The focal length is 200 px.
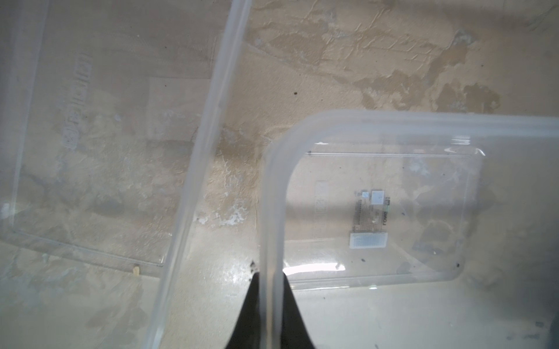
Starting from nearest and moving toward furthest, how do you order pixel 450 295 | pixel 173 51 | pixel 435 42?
pixel 173 51 < pixel 435 42 < pixel 450 295

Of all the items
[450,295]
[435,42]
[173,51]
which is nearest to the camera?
[173,51]

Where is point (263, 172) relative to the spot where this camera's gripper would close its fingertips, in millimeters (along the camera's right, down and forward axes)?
(-6, -48, 60)

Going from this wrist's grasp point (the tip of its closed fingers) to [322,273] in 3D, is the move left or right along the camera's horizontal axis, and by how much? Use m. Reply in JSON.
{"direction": "right", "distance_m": 0.045}

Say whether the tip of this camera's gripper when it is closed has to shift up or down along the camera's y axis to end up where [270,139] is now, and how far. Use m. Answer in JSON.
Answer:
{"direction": "up", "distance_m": 0.073}

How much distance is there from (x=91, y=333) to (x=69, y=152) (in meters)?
0.139

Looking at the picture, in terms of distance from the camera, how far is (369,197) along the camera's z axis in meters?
0.165

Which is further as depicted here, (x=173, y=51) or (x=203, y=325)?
(x=203, y=325)

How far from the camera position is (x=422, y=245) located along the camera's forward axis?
177 mm

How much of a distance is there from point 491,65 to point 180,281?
12.11 inches

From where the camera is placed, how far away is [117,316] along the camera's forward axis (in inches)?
6.25

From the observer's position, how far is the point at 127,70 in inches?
5.31

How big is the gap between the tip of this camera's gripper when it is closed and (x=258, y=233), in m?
0.067

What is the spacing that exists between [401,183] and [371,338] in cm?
13.8

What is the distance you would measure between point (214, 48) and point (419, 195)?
200 mm

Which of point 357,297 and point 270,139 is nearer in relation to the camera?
point 270,139

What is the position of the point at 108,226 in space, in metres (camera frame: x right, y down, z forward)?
(-0.123, 0.041, 0.148)

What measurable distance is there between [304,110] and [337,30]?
61 mm

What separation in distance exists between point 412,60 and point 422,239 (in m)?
0.145

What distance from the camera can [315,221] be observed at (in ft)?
0.534

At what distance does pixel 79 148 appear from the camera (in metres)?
0.139

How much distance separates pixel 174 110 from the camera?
0.142 meters

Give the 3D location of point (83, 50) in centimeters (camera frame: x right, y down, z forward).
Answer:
(-12.6, -7.5, 13.1)

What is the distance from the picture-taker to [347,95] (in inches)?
6.10

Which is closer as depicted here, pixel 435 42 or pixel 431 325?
pixel 435 42

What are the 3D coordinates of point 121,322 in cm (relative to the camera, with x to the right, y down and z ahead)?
(-12.2, 11.8, 16.0)

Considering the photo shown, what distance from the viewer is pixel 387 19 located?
15.0cm
